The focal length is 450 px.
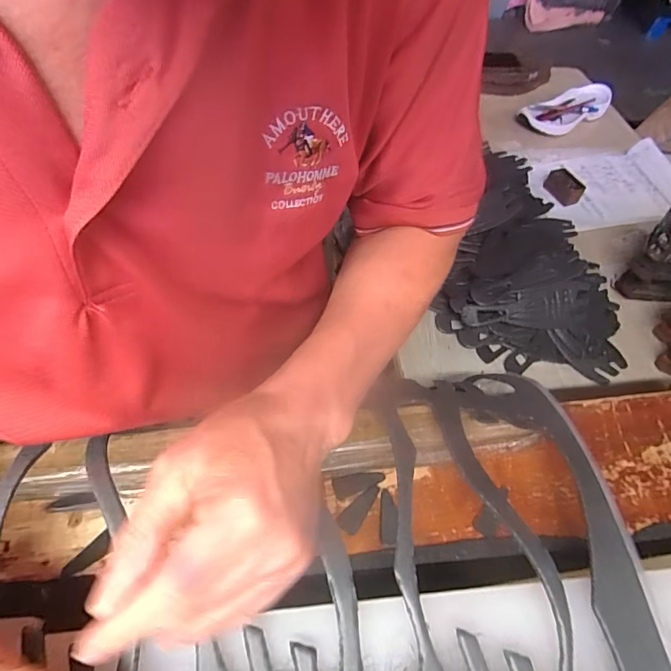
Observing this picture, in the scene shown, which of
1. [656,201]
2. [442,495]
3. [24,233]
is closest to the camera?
[24,233]

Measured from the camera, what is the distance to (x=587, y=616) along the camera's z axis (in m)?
0.249

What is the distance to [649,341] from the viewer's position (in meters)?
0.692

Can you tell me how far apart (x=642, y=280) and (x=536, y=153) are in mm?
419

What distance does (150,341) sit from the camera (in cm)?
24.1

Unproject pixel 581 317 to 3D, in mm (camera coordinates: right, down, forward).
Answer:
(347, -26, 638)

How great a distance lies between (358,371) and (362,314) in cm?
3.7

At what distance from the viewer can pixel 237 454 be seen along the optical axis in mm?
203

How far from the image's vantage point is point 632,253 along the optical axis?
79.0 cm

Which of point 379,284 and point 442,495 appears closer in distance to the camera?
point 379,284

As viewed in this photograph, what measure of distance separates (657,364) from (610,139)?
586 mm

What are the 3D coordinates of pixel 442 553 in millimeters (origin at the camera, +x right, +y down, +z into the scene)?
(74, 151, 313)

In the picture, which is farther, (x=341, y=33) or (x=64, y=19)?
(x=341, y=33)

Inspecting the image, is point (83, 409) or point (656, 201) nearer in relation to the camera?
point (83, 409)

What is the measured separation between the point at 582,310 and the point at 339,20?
1.899 feet

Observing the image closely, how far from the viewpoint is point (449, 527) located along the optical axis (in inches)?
12.84

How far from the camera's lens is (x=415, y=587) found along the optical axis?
9.55 inches

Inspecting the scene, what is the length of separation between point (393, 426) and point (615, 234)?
0.762 meters

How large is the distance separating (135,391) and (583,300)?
61.1cm

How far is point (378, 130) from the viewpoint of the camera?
0.863 feet

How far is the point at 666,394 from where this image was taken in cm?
40.3

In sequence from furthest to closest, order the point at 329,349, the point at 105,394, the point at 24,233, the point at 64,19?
the point at 329,349 > the point at 105,394 > the point at 24,233 > the point at 64,19

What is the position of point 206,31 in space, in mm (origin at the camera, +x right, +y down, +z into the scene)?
(-44, -102, 153)
